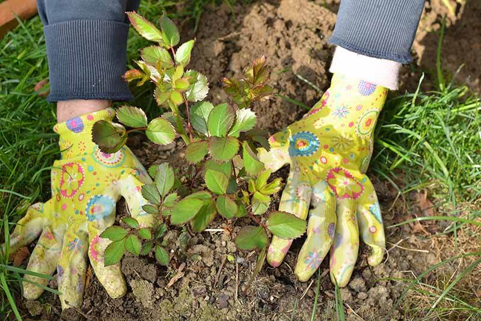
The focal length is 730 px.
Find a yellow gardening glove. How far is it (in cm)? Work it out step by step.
Pixel: (331, 179)
Endpoints: (333, 282), (340, 76)
Apparent size = √((340 - 333)² + (282 - 76)²) = 206 px
Real size ≈ 21.6 cm
Distance from the camera = focal length · real size / apparent size = 730 · 21.6 / 206 = 76.5 cm
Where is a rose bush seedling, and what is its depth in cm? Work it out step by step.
Pixel: (204, 151)
Endpoints: (160, 19), (254, 274)
Apparent size = √((254 - 160)² + (274 - 19)²) = 272 px
Real size ≈ 23.5 cm
Distance from the camera = focal length · real size / apparent size = 730 · 23.5 / 272 = 63.1 cm
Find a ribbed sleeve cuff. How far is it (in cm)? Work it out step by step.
Pixel: (87, 60)
Endpoints: (55, 23), (122, 100)
Apparent size = √((122 - 55)² + (100 - 23)²) = 102 px
Real size ≈ 10.8 cm
Distance from the camera = focal length · real size / apparent size = 730 · 10.8 / 102 = 77.3 cm
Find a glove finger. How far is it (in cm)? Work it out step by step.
Pixel: (317, 232)
Endpoints: (305, 281), (326, 185)
Apparent size = √((326 - 305)² + (281 - 185)²) = 98 px
Real size ≈ 9.8 cm
Distance from the camera = focal length · real size / apparent size = 730 · 9.8 / 98 = 73.0 cm
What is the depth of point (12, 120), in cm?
83.6
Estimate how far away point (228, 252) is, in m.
0.72
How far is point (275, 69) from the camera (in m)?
0.85
